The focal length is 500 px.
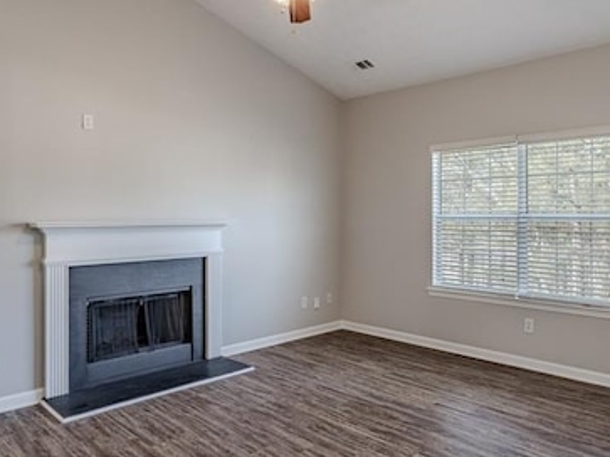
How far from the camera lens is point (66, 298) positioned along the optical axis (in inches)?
159

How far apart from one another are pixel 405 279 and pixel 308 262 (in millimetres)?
1157

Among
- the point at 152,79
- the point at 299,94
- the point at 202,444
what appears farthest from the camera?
the point at 299,94

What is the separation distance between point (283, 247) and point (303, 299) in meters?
0.69

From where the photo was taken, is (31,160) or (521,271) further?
(521,271)

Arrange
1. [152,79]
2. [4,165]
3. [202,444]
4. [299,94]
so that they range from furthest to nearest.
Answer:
[299,94]
[152,79]
[4,165]
[202,444]

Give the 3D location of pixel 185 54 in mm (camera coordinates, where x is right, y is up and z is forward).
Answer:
(-1127, 1659, 4830)

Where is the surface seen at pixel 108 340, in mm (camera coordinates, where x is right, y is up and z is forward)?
(-1663, -949, 4370)

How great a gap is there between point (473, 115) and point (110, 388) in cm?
416

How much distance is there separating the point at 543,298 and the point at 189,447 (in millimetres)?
3246

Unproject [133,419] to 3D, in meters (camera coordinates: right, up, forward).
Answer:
(-1.20, -1.35, 3.63)

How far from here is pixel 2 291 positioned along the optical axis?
3826 millimetres

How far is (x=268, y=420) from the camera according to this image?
3.56 meters

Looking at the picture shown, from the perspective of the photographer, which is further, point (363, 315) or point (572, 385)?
point (363, 315)

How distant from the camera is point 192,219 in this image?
15.9ft

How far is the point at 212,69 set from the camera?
5.03 m

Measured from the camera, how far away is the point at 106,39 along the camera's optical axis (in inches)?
170

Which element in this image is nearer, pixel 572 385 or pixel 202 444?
pixel 202 444

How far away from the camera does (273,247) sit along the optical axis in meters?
5.60

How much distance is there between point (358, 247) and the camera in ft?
20.1

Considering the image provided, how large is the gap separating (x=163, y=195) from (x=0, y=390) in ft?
6.50

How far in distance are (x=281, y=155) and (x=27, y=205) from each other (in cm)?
261

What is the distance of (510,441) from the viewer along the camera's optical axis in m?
3.16
